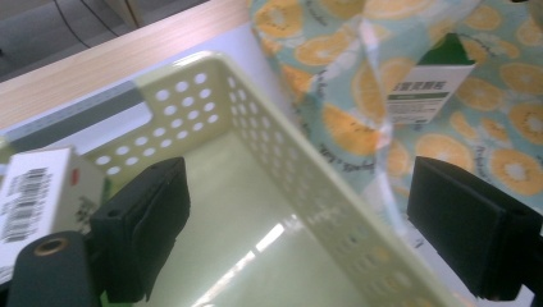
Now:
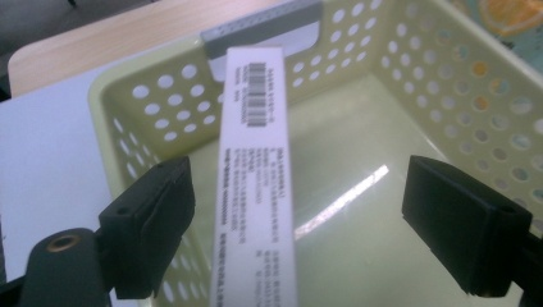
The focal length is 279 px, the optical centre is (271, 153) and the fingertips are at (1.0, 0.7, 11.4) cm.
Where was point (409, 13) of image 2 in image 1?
[231, 84]
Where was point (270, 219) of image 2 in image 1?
out of view
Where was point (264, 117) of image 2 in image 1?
[26, 229]
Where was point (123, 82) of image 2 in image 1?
out of view
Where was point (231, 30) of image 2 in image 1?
[39, 127]
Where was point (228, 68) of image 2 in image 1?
[8, 176]
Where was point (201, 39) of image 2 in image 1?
[5, 140]
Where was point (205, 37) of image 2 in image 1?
[9, 138]
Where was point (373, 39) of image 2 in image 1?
[217, 104]
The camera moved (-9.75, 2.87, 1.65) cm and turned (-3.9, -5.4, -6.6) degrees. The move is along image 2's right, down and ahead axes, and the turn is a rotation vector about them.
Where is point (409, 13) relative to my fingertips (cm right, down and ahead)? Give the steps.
Match in image 1: (231, 84)
Lens distortion: small
With the camera's turn undone = (231, 84) rotated by (3.9, 5.4, 6.6) degrees = (266, 61)
Parallax in x = 266 - 409 = -143 px
Pixels from centre = 266 - 271 = -5 px
Depth = (focal length * move right - pixels from centre * move ahead) / parallax = (279 * (-9.75) - (-5) * 1.65) / (-143) = (-2720.25 - (-8.25)) / (-143) = -2712 / (-143) = 19.0 cm
Right of the camera ~ 9.5 cm
Down from the camera ~ -9.7 cm
Offset = (right, down, depth) - fingertips = (9.5, -9.7, 19.0) - (1.0, 0.7, 11.4) = (8.5, -10.4, 7.6) cm
Is that point where the fingertips would close? no
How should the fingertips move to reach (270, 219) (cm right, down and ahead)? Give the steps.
Match in image 1: out of view, so can't triangulate
Depth by eye ~ 9.9 cm
Right of the camera = (x - centre x) * depth / focal length = (270 - 271) * 9.9 / 279 = 0.0 cm
Down from the camera = (y - centre y) * depth / focal length = (219 - 153) * 9.9 / 279 = 2.3 cm
Offset = (right, down, depth) - fingertips = (0.0, 2.3, 9.9) - (1.0, 0.7, 11.4) = (-1.0, 1.6, -1.5) cm
Is that point where the fingertips would close? maybe
